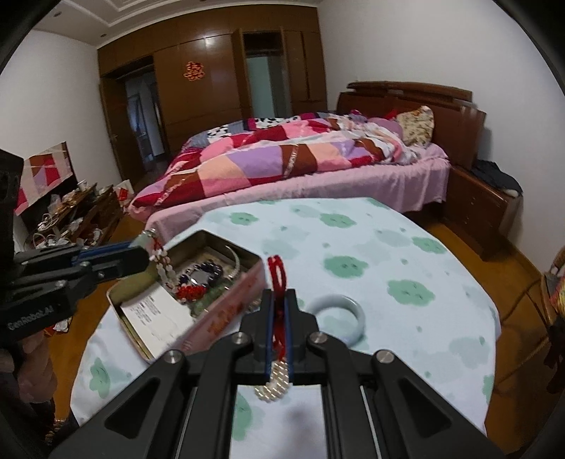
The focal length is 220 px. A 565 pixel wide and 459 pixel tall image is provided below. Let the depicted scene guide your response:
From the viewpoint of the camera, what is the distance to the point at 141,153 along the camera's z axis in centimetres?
348.0

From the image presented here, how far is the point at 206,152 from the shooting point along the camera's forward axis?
1.134 meters

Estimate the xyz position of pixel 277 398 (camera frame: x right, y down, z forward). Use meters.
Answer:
(0.002, 0.157, 0.175)

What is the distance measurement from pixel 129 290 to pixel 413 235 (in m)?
0.486

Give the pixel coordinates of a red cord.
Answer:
(277, 272)

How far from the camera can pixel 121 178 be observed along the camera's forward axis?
265.7cm

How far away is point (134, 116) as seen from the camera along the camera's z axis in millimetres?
3115

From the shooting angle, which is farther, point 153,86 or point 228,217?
point 153,86

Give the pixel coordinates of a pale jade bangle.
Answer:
(339, 314)

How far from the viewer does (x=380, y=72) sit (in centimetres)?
168.3

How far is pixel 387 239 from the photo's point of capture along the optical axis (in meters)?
0.340

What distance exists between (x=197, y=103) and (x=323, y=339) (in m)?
3.457

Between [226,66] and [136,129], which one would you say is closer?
[226,66]

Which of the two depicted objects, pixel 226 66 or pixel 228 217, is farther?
pixel 226 66

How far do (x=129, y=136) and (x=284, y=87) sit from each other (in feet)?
9.128

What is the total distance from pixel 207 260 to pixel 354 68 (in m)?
3.126

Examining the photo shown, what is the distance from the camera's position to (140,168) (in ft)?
10.763

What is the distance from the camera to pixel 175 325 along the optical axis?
25.1 cm

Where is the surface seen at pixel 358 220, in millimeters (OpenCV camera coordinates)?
(159, -39, 393)

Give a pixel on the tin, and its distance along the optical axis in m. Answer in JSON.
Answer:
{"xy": [226, 314], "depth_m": 0.245}
